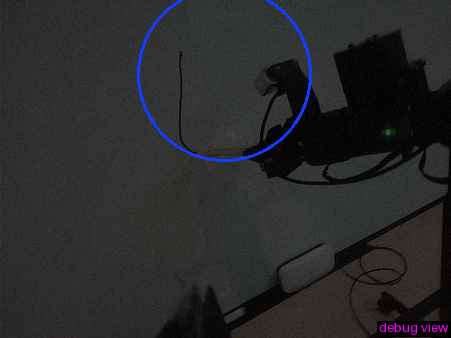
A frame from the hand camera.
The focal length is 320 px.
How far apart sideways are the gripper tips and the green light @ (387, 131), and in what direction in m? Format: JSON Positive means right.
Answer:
{"right_m": 0.150}
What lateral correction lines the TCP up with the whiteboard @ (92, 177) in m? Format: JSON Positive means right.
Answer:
{"right_m": -0.197}
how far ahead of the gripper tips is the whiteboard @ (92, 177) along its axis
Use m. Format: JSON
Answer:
{"estimate_m": 0.339}
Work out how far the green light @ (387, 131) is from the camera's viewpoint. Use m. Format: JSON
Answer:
{"estimate_m": 0.295}
